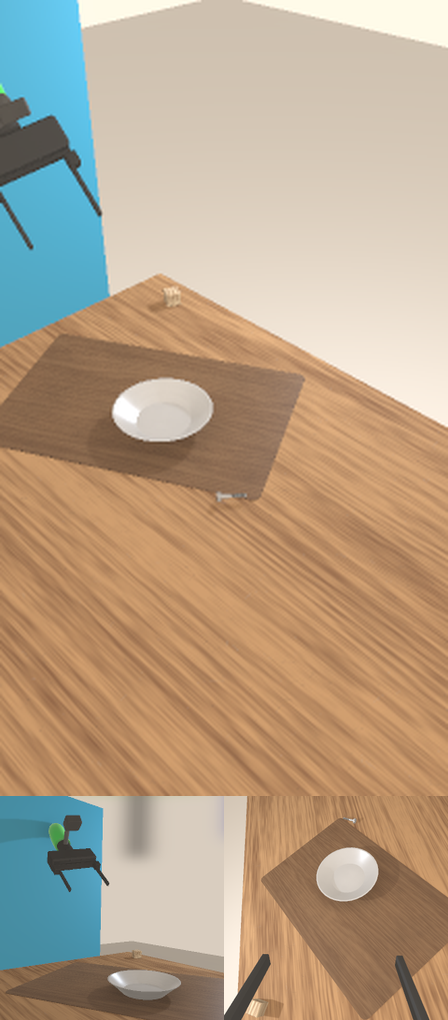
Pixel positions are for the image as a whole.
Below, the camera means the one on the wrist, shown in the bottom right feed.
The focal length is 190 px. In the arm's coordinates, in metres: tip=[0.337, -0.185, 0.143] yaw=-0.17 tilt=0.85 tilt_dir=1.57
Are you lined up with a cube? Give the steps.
Cube: at (257, 1008)
Where the gripper would land if it went straight down: (360, 974)
Offset right in the picture ≈ -0.189 m
Offset up in the picture ≈ -0.059 m
Picture right, in the arm's axes = (cos(yaw), sin(yaw)) = (cos(-0.17), sin(-0.17)) = (0.986, -0.169)
Picture up, in the arm's axes = (-sin(yaw), cos(yaw)) = (0.169, 0.986)
Move = offset right × picture right + offset up × picture up = -0.189 × (0.986, -0.169) + (-0.059) × (0.169, 0.986) = (-0.196, -0.026) m
Target = tip + move = (0.337, -0.185) + (-0.196, -0.026) = (0.141, -0.211) m
Length of the move = √((-0.196)² + (-0.026)²) = 0.198 m
Lined up (within 0.02 m)? 0.198 ≥ 0.02, so no
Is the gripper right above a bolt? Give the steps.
Bolt: at (353, 820)
Where the gripper would land if it went straight down: (360, 974)
Offset right in the picture ≈ -0.009 m
Offset up in the picture ≈ 0.383 m
Picture right, in the arm's axes = (cos(yaw), sin(yaw)) = (cos(-0.17), sin(-0.17)) = (0.986, -0.169)
Picture up, in the arm's axes = (-sin(yaw), cos(yaw)) = (0.169, 0.986)
Move = offset right × picture right + offset up × picture up = -0.009 × (0.986, -0.169) + 0.383 × (0.169, 0.986) = (0.056, 0.379) m
Target = tip + move = (0.337, -0.185) + (0.056, 0.379) = (0.393, 0.194) m
Length of the move = √(0.056² + 0.379²) = 0.383 m
Lined up (within 0.02 m)? 0.383 ≥ 0.02, so no
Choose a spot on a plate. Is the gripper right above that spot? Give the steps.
Plate: at (347, 874)
Where the gripper would land if it went straight down: (360, 974)
Offset right in the picture ≈ -0.026 m
Offset up in the picture ≈ 0.222 m
Picture right, in the arm's axes = (cos(yaw), sin(yaw)) = (cos(-0.17), sin(-0.17)) = (0.986, -0.169)
Picture up, in the arm's axes = (-sin(yaw), cos(yaw)) = (0.169, 0.986)
Move = offset right × picture right + offset up × picture up = -0.026 × (0.986, -0.169) + 0.222 × (0.169, 0.986) = (0.012, 0.223) m
Target = tip + move = (0.337, -0.185) + (0.012, 0.223) = (0.349, 0.038) m
Length of the move = √(0.012² + 0.223²) = 0.223 m
Lined up (within 0.02 m)? 0.223 ≥ 0.02, so no
